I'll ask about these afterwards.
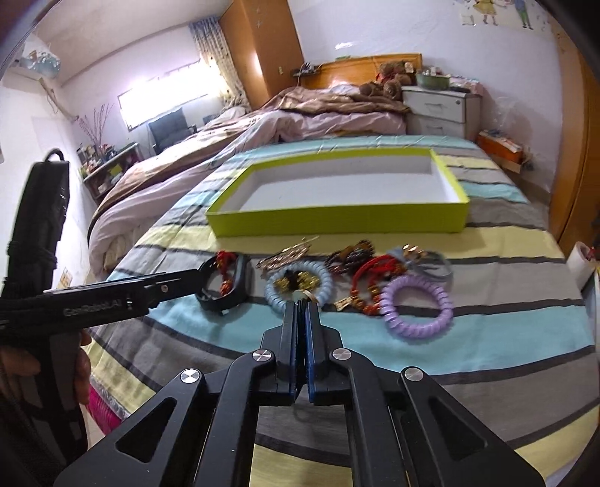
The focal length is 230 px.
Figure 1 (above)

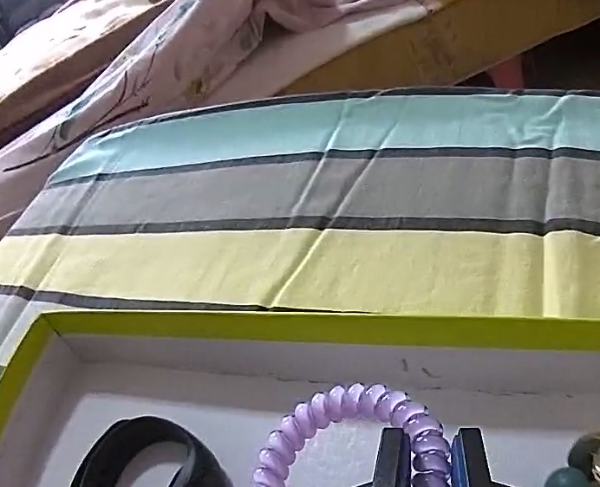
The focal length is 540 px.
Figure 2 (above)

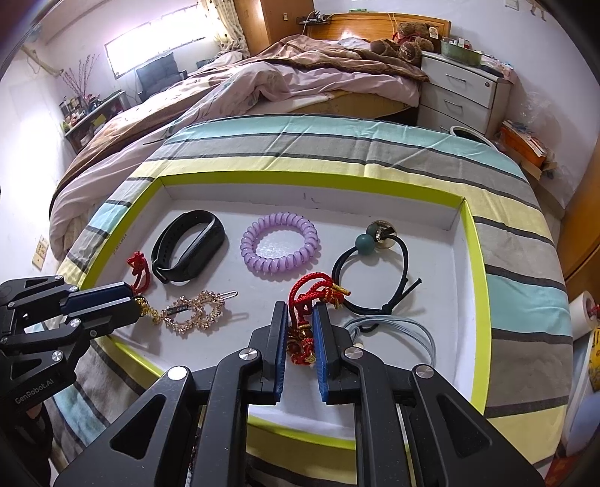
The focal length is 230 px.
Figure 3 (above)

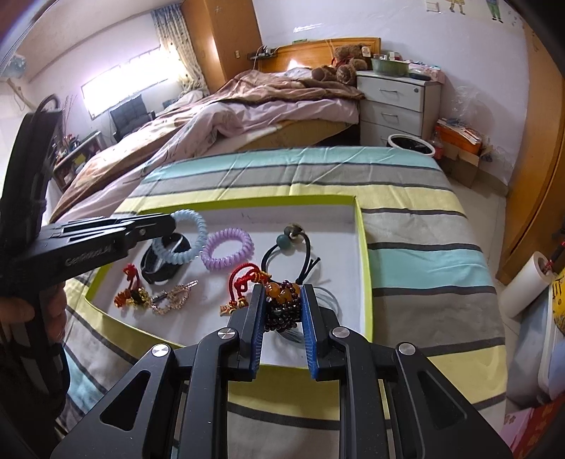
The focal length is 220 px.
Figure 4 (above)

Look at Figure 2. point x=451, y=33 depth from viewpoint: 81 cm.
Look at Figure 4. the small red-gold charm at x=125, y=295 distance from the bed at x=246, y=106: 93 cm.
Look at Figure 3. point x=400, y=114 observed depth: 94 cm.
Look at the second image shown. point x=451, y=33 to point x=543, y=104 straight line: 63 cm.
